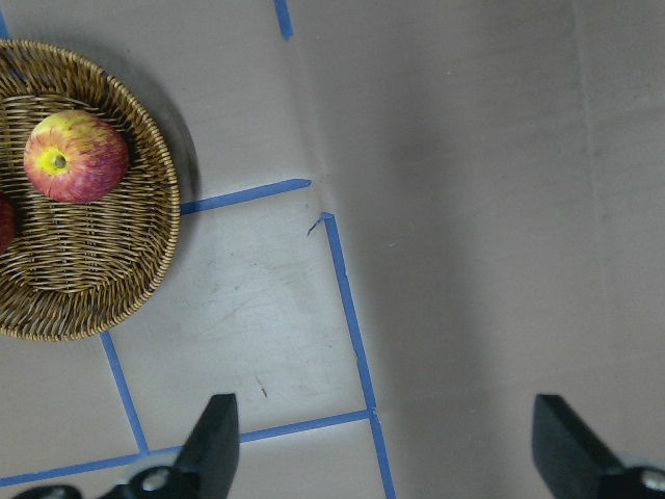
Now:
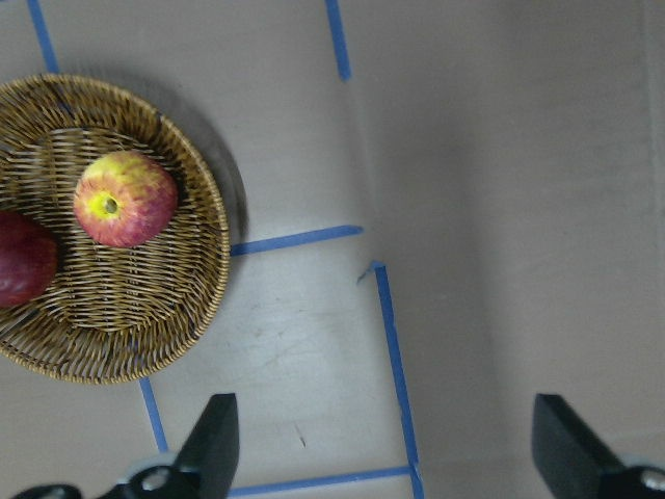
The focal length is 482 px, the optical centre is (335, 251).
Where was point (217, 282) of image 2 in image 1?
[169, 235]
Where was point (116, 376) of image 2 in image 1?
[76, 333]
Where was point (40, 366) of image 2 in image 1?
[1, 327]
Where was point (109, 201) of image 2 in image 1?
[58, 157]
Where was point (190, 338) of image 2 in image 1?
[146, 291]
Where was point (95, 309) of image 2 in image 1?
[55, 271]
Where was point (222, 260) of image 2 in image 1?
[173, 213]
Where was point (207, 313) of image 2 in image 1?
[161, 266]
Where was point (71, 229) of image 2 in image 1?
[27, 194]
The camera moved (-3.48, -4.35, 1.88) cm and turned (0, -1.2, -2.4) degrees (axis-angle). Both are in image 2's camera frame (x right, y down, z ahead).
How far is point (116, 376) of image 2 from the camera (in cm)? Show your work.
In image 1: (76, 333)
Lens distortion: small
Corrected for the turn = (76, 333) rotated by (0, 1.2, 2.4) degrees = (86, 322)
Shift in y = 322 − 376 = -54 px
Pixels from centre = 322 − 251 = 71 px
Depth = (focal length × move down − pixels from centre × move ahead) / shift = (482 × (-4.35) − 71 × 1.88) / (-54) = (-2096.7 − 133.48) / (-54) = -2230.18 / (-54) = 41.3 cm
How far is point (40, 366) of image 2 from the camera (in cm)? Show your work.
In image 1: (1, 327)
Lens distortion: small
Corrected for the turn = (1, 327) rotated by (0, 1.2, 2.4) degrees = (13, 312)
Shift in y = 312 − 366 = -54 px
Pixels from centre = 312 − 251 = 61 px
Depth = (focal length × move down − pixels from centre × move ahead) / shift = (482 × (-4.35) − 61 × 1.88) / (-54) = (-2096.7 − 114.68) / (-54) = -2211.38 / (-54) = 41.0 cm
